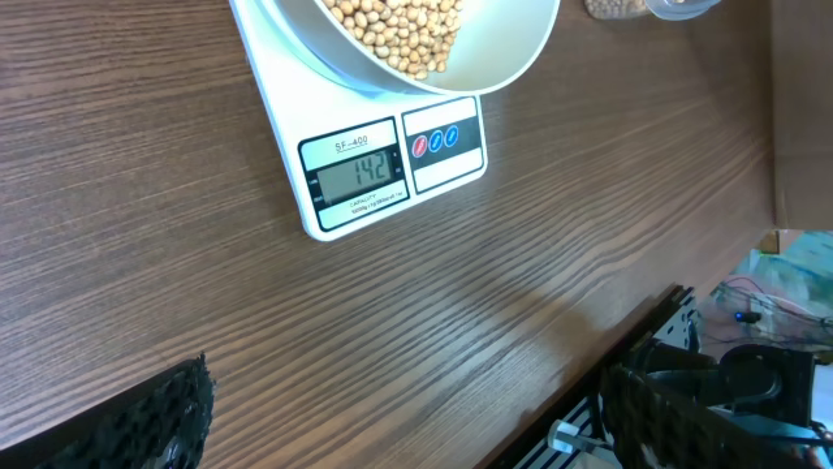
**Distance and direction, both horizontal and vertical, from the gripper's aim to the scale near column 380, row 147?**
Left by 2.3cm and up by 0.5cm.

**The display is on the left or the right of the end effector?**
Left.

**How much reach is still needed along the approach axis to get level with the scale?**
19.1cm.

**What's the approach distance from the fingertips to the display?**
17.8cm.

